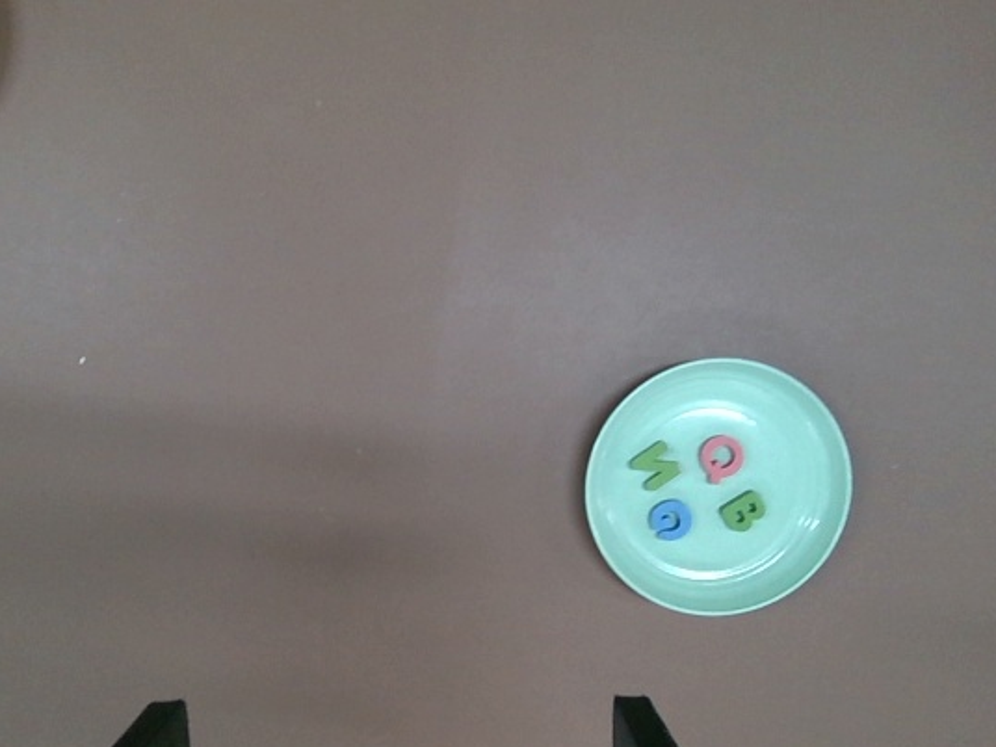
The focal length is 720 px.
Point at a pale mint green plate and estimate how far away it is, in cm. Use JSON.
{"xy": [718, 528], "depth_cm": 56.5}
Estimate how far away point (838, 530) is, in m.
0.537
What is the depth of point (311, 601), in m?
0.599
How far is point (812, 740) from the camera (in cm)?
58.4
